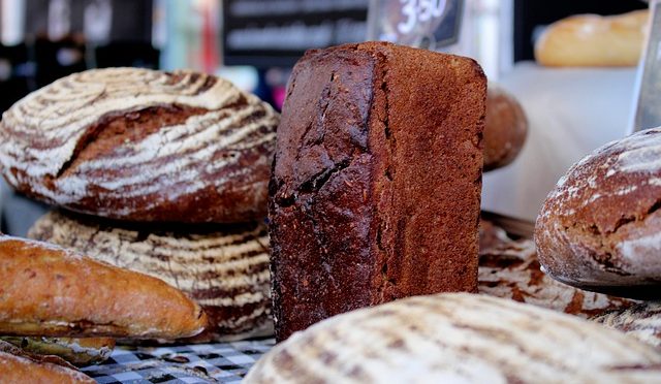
From the floured round loaf seen at <183, 263> to the rectangular bread loaf seen at <375, 181> it is 28.5 centimeters.
From the camera's viewpoint, the farther of the rectangular bread loaf seen at <375, 181> and the floured round loaf seen at <183, 263> is the floured round loaf.
